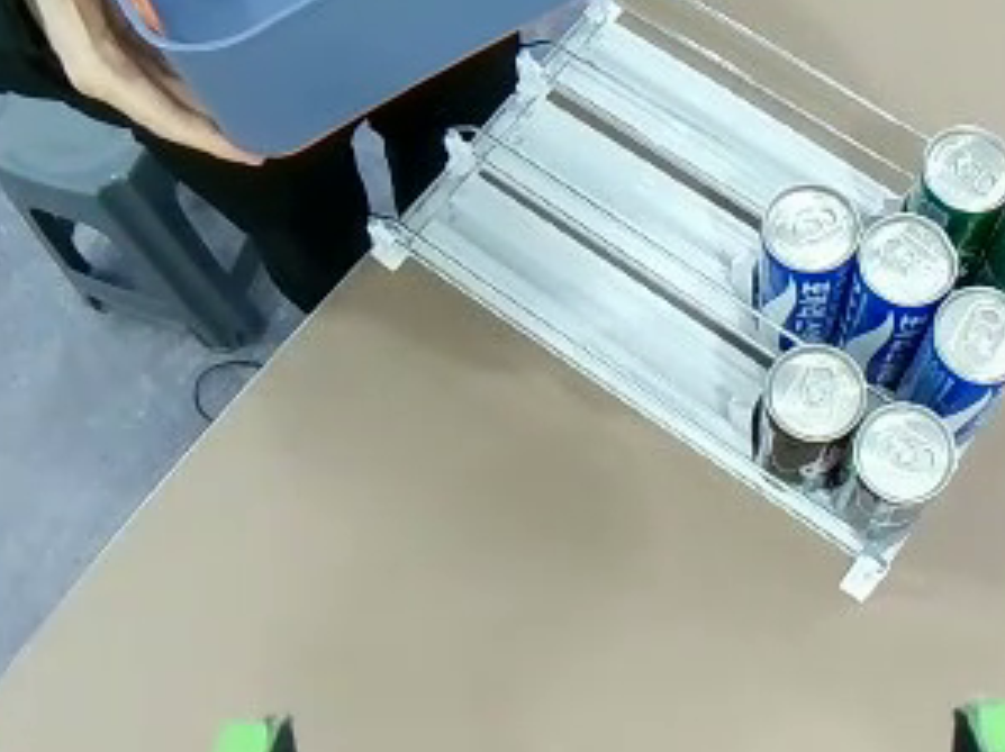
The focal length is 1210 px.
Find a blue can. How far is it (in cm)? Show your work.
Location: (905, 254)
Opposite edges: (856, 279), (931, 318)
Apparent size = sqrt((931 - 856)**2 + (318 - 279)**2) = 85 px
Real size ~ 4.4 cm
Depth = focal length * real size / apparent size = 1210 * 4.4 / 85 = 62.6 cm
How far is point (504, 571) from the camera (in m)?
0.705
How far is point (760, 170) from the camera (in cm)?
77.6
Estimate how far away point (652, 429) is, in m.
0.729
